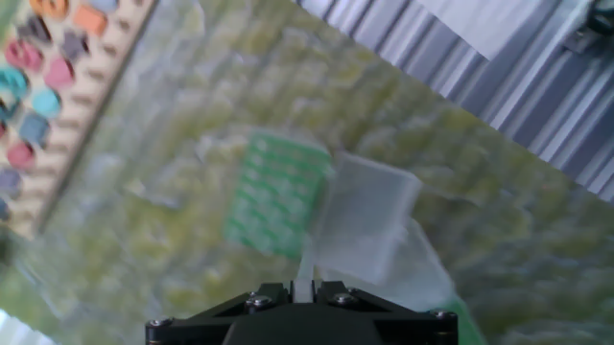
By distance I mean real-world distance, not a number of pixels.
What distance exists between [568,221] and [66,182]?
2.210 ft

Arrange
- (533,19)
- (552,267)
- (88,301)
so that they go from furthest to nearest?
(88,301) > (552,267) > (533,19)

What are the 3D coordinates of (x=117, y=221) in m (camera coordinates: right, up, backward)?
(-0.267, -0.074, -0.604)

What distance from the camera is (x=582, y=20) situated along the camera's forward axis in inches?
21.06

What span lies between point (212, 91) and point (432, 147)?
296 millimetres

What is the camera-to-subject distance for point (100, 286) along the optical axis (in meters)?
0.622

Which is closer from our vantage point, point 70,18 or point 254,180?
point 254,180

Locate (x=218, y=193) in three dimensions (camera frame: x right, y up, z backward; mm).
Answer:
(-125, -34, -590)

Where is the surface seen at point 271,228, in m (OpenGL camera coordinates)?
(-0.040, -0.063, -0.451)

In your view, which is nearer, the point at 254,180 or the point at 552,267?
the point at 254,180

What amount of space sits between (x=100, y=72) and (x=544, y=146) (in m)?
0.580

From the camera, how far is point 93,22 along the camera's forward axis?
21.47 inches

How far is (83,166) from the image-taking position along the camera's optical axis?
0.591m

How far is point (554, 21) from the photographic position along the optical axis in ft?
1.759

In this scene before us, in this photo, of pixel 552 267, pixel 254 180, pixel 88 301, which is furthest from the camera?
pixel 88 301

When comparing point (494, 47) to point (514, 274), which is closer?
point (494, 47)

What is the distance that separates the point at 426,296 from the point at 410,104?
0.864 feet

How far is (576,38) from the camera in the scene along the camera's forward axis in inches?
21.15

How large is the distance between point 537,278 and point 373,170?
267 mm

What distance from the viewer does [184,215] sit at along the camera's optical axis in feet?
1.960

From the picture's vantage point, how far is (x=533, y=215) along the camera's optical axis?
57.4cm

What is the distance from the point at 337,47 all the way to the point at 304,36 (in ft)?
0.143

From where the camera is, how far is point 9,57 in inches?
22.04
